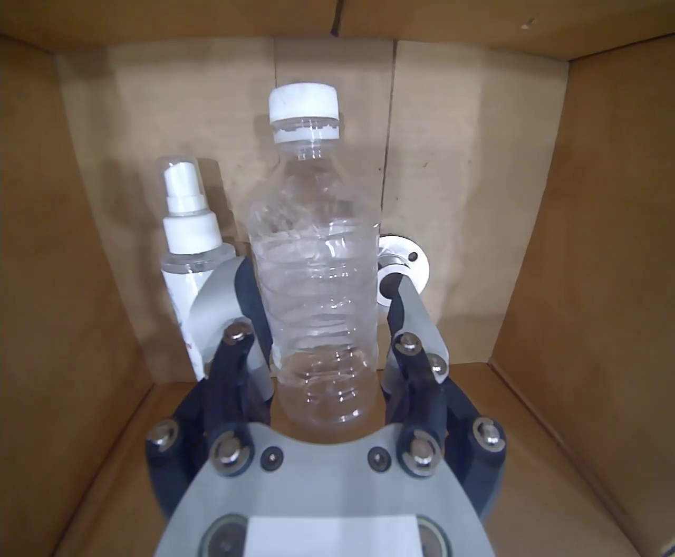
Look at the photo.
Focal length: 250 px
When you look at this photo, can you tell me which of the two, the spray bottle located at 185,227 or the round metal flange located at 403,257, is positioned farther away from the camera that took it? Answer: the round metal flange
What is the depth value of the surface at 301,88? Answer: 9.8 cm
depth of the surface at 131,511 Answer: 12.0 cm
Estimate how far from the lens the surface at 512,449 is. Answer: 14.7 cm
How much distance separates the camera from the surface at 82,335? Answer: 14.0 cm
